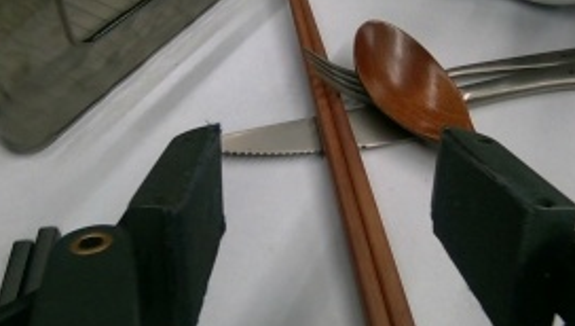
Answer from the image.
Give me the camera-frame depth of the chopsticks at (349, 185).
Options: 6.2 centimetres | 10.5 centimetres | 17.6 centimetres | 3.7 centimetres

17.6 centimetres

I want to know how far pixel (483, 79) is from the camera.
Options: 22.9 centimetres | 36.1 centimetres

22.9 centimetres

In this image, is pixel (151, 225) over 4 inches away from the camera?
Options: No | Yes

No

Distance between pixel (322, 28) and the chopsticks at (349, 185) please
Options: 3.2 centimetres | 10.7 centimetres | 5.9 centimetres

10.7 centimetres

